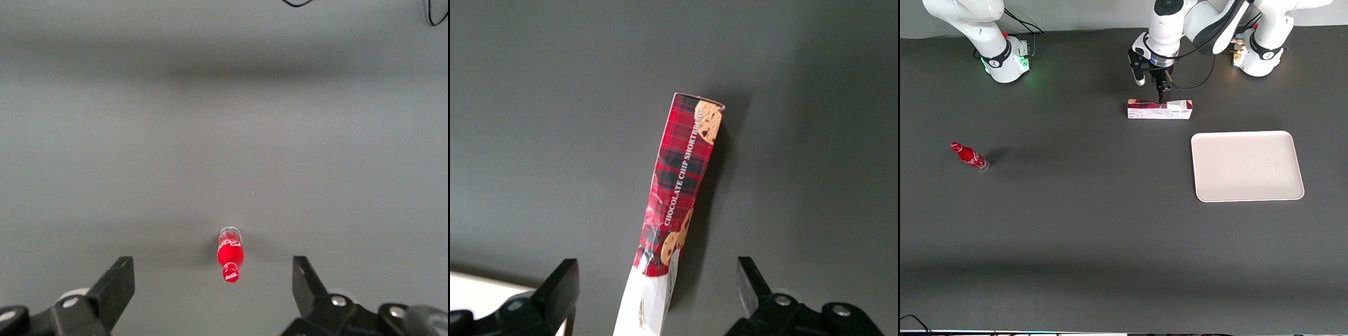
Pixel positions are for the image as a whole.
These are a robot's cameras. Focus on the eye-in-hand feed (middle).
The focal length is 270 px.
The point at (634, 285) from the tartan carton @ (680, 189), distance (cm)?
9.2 centimeters
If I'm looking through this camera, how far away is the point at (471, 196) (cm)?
29.9 centimeters
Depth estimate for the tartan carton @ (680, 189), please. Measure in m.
0.207 meters
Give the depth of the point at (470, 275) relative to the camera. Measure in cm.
31.2 centimeters
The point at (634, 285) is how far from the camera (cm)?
22.6 centimeters
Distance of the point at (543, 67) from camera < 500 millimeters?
Yes
